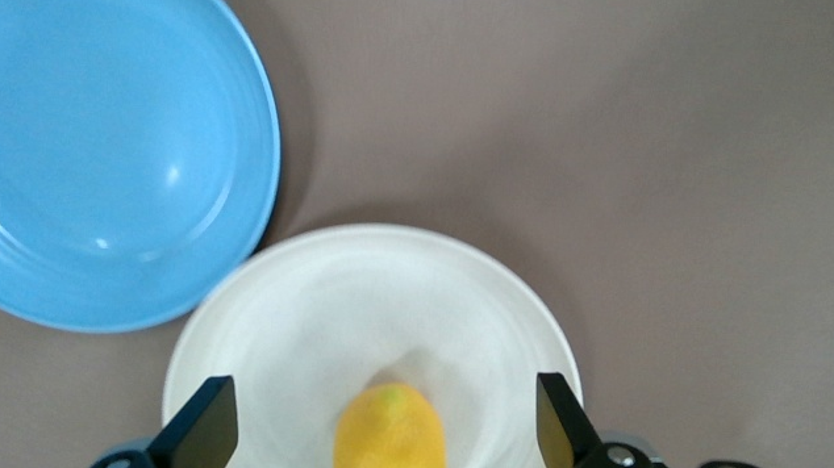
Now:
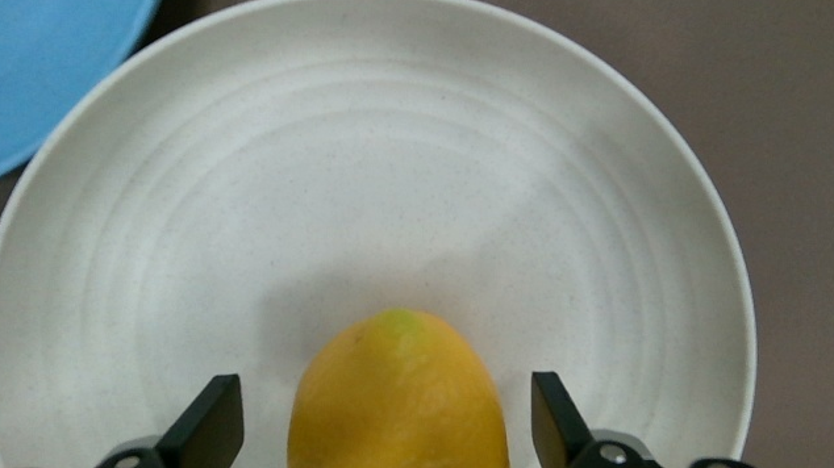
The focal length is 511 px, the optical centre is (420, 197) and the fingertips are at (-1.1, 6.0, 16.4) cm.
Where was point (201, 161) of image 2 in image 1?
[279, 300]
